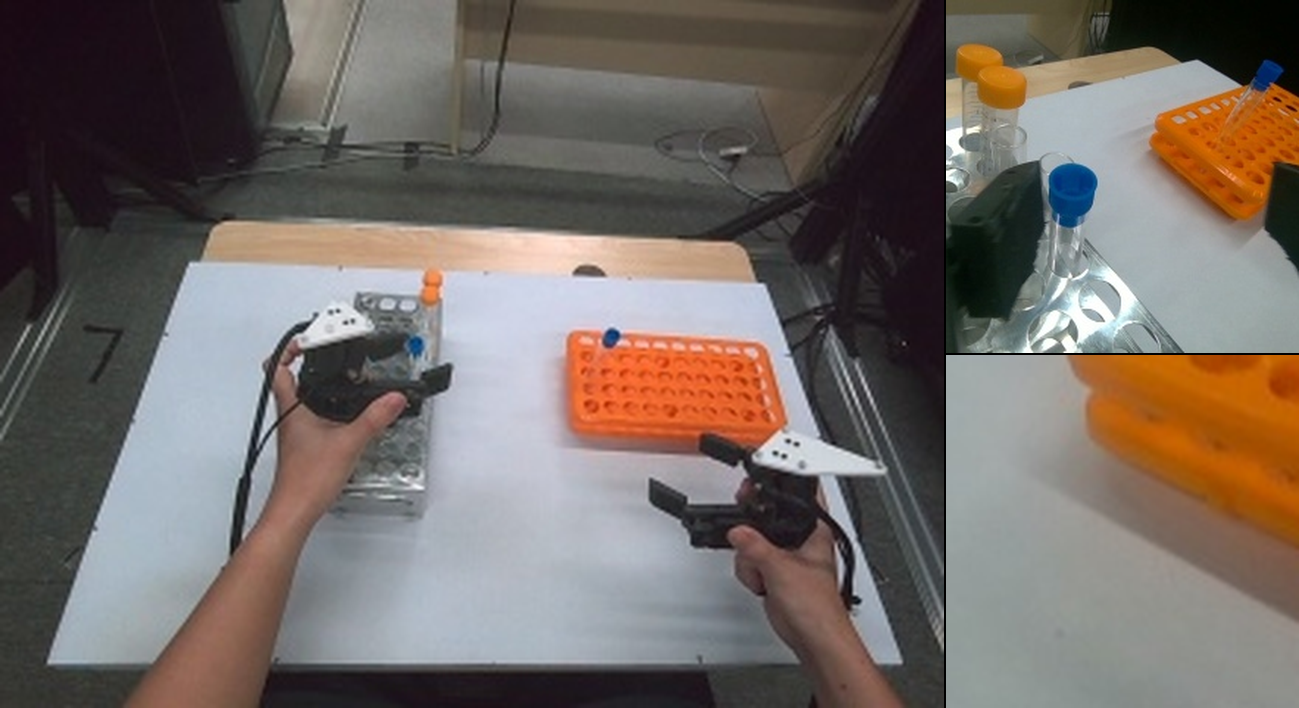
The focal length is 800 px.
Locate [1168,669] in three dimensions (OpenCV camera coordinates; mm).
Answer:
(10, 33, 202)

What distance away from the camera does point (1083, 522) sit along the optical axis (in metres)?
0.233

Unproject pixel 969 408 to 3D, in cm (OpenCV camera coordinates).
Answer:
(-5.2, -4.2, 26.7)

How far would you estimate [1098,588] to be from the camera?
21.8 centimetres

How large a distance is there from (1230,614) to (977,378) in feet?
0.415

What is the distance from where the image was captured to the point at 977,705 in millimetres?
199

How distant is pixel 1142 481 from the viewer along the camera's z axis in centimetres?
24.1

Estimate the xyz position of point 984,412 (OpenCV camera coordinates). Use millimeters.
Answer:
(-47, -40, 265)

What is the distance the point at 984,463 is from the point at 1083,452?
0.032 meters

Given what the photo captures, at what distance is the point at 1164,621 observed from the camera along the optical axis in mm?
210

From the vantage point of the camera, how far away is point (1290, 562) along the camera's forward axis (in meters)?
0.219

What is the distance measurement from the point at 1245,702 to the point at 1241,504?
0.050m

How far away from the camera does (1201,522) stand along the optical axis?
0.753 feet

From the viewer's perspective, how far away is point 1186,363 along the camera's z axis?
0.653 feet

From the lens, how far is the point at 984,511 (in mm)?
238

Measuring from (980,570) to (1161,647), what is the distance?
0.182 ft

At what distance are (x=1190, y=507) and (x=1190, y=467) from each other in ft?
0.066
